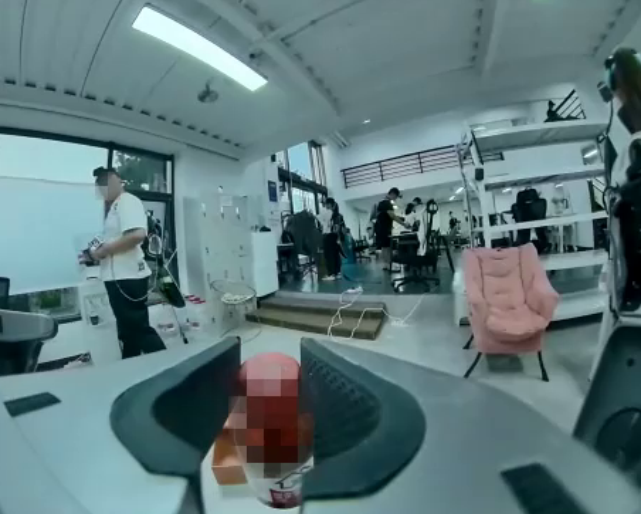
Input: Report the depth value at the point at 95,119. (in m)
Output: About 1.314 m
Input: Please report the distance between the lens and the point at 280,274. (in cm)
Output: About 444.3 cm
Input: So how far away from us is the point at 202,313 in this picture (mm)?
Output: About 2303 mm
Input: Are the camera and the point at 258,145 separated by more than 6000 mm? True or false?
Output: False
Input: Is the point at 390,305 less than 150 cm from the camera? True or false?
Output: False
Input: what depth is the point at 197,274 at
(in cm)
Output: About 248.4 cm
